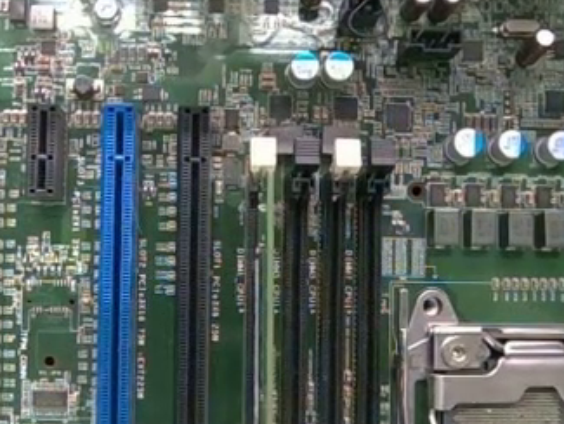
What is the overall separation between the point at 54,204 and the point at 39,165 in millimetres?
12

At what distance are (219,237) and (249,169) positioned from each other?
0.021 meters

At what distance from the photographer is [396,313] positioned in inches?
7.76

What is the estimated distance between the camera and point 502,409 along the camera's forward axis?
19.4 cm

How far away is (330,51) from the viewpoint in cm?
20.5

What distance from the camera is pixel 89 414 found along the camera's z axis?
7.32 inches

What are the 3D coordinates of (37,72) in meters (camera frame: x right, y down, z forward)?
(-0.071, -0.040, 0.196)

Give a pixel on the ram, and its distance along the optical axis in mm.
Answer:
(268,362), 191 mm

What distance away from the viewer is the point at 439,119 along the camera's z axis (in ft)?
0.675

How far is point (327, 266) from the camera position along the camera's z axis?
195mm

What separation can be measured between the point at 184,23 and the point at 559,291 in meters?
0.134

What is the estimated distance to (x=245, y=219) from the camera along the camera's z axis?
196mm

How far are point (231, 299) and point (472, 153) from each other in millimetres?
79

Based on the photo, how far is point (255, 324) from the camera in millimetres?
193

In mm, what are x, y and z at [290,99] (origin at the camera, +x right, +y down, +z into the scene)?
(2, -32, 202)
